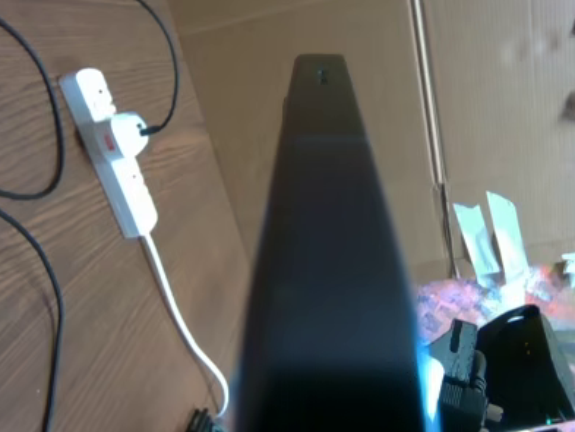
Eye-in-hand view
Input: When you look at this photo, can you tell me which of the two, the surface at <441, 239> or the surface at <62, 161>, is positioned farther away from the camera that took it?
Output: The surface at <441, 239>
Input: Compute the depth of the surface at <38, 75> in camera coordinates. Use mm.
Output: 530mm
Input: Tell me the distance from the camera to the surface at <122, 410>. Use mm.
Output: 556mm
